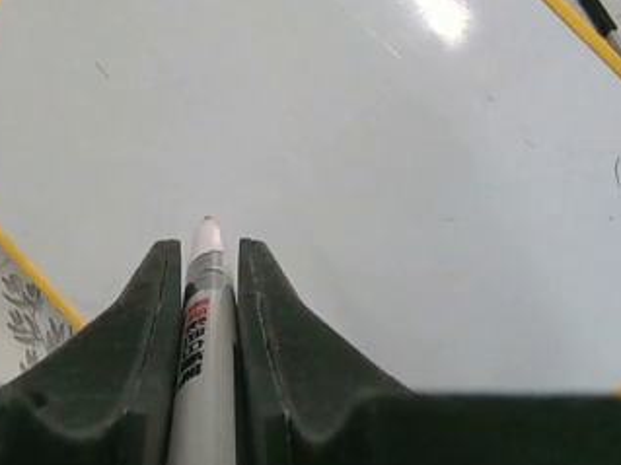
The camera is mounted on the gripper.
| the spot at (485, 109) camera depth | 13.6 in |
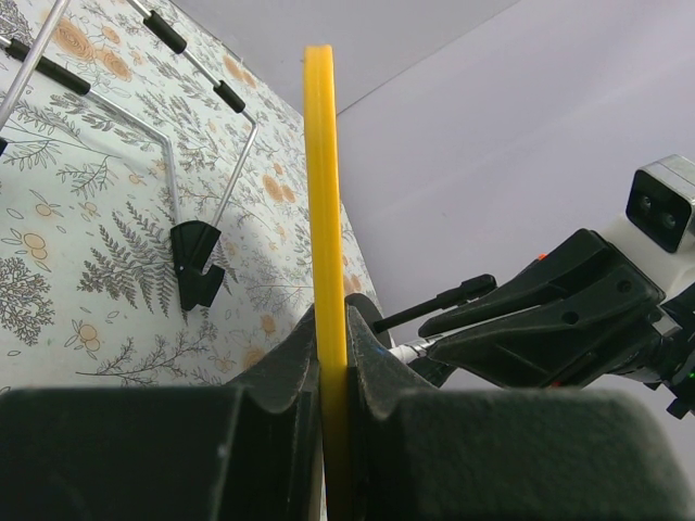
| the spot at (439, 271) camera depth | 28.9 in |
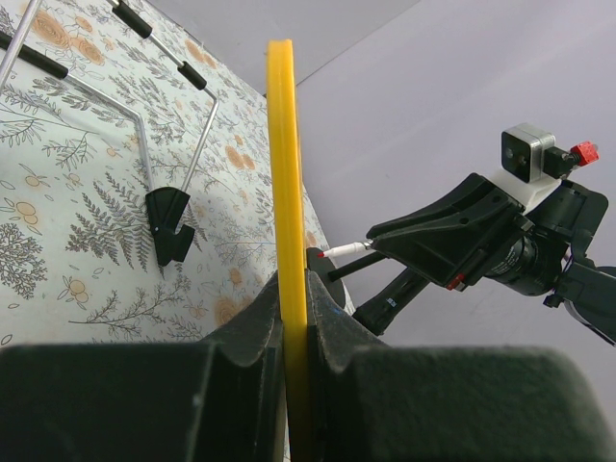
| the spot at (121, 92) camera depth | 15.2 in |
